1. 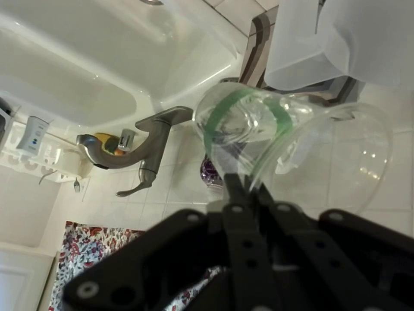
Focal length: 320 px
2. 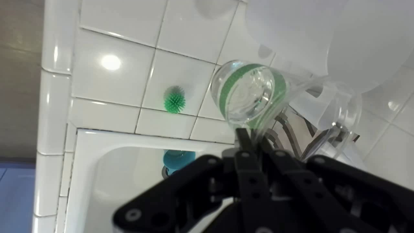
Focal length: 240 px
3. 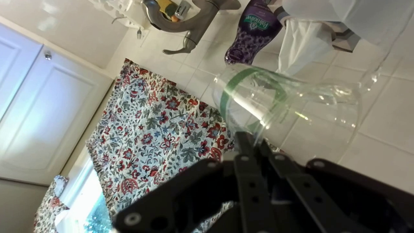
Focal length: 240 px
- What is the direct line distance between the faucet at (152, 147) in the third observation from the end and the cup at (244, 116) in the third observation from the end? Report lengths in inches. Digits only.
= 29.0
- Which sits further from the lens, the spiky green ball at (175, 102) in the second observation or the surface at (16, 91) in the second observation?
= surface at (16, 91) in the second observation
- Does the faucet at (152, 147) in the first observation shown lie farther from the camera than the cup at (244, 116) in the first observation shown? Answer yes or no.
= yes
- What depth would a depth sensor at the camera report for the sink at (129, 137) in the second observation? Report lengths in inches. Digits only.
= 17.8
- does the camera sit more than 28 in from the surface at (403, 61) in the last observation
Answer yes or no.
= no
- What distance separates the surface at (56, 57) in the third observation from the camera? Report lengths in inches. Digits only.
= 52.6
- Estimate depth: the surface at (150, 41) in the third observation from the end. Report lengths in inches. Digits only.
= 33.3
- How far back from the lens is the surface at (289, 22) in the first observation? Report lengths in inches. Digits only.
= 10.1
